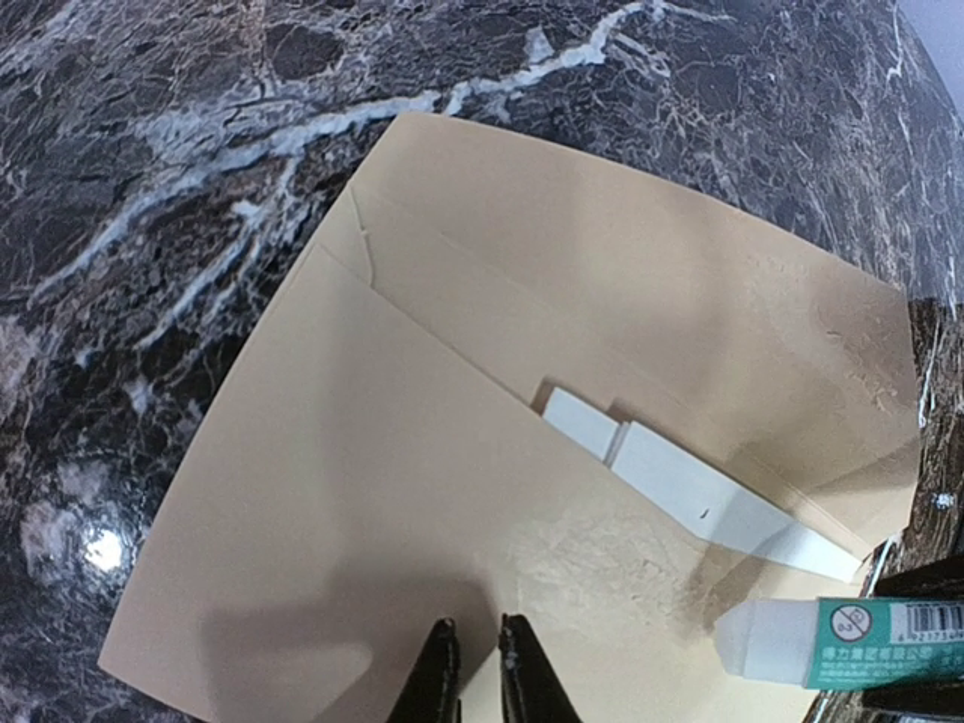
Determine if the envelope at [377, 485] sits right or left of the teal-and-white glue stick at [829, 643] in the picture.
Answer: left
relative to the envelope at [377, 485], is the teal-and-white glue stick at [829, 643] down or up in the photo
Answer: down
